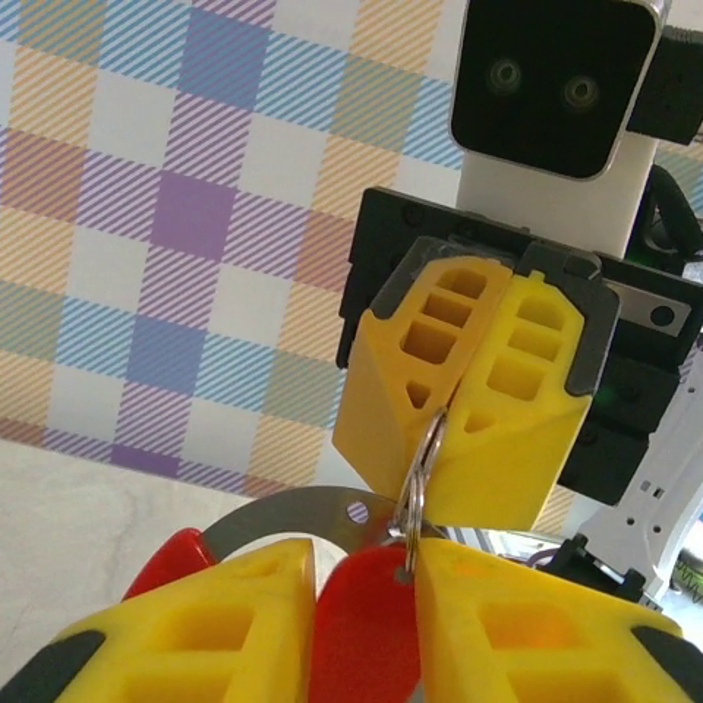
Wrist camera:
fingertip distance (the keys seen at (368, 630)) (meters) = 0.015
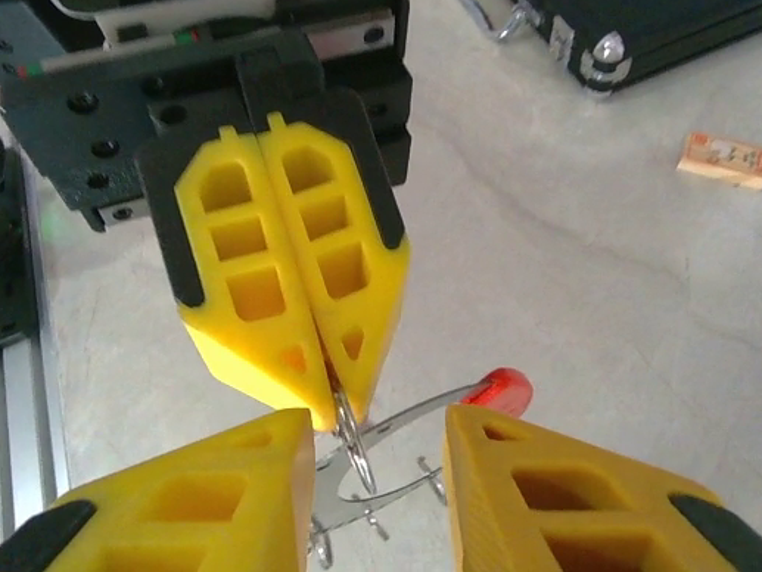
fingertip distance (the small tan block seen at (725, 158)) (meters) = 0.432
